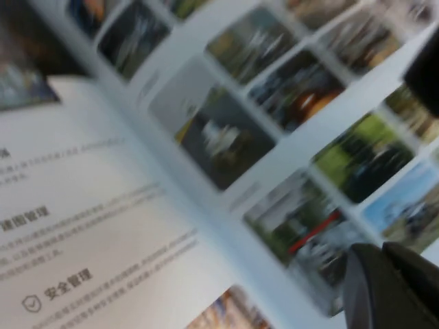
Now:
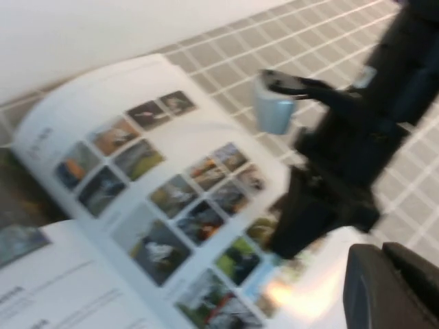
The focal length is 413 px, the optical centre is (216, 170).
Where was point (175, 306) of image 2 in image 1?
[244, 221]
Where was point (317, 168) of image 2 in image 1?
moved
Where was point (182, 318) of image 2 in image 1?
[253, 241]
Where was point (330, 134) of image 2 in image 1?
moved
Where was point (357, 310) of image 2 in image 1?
on the gripper
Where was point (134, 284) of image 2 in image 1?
[180, 183]
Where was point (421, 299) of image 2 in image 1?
on the gripper
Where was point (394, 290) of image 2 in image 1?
on the gripper
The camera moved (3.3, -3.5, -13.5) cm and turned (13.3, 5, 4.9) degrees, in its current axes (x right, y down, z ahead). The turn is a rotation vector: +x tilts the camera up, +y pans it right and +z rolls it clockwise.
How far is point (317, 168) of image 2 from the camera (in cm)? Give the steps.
In image 1: it moved, so can't triangulate
Estimated depth: about 32.5 cm
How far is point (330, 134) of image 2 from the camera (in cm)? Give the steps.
In image 1: it moved, so can't triangulate
Estimated depth: about 32.0 cm
